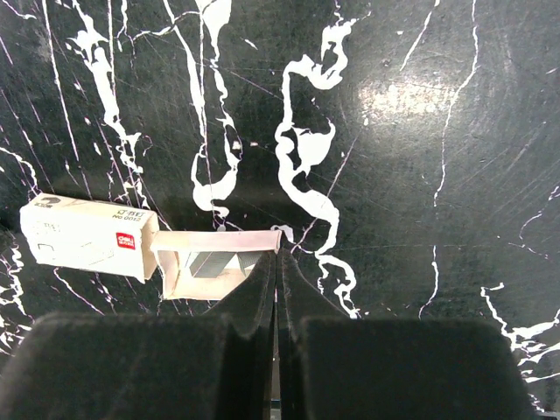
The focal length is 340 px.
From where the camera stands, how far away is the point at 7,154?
15.0 cm

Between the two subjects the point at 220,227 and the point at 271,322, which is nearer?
the point at 271,322

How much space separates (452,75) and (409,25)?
0.023 m

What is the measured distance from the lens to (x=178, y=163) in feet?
0.476

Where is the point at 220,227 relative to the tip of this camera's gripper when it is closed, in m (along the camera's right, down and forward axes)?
(-0.027, -0.013, 0.014)

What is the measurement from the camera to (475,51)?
111 millimetres

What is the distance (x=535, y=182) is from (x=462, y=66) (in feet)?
0.195

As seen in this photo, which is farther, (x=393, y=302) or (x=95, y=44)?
(x=393, y=302)

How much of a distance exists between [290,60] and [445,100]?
0.057 metres

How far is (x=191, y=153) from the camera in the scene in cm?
14.2

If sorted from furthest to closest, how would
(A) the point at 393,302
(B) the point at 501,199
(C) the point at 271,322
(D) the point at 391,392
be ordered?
1. (A) the point at 393,302
2. (B) the point at 501,199
3. (C) the point at 271,322
4. (D) the point at 391,392

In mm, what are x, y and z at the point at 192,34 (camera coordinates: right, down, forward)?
(-30, -61, 116)

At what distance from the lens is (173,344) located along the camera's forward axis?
31 mm

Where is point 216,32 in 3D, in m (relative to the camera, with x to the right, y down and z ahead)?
(-0.022, -0.061, 0.115)

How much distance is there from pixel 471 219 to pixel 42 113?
0.185 meters

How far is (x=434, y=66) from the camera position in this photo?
0.115 m

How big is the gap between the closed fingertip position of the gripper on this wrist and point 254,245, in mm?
14

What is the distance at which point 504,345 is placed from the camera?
0.103ft

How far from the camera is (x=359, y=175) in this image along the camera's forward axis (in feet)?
0.463

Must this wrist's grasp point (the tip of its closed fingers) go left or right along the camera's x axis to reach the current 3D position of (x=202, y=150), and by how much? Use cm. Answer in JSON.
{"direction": "left", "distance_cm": 3.0}

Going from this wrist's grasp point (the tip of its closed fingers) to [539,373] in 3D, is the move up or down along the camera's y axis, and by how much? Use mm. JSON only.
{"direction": "down", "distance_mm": 78}

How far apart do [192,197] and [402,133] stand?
0.092 m

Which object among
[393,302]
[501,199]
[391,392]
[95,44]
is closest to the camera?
[391,392]

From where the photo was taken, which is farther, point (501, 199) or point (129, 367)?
point (501, 199)

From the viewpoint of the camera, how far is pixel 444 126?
0.126 meters

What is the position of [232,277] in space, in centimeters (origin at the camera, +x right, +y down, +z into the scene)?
(-2.2, 2.9, 15.6)

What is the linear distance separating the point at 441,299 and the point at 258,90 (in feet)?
0.457
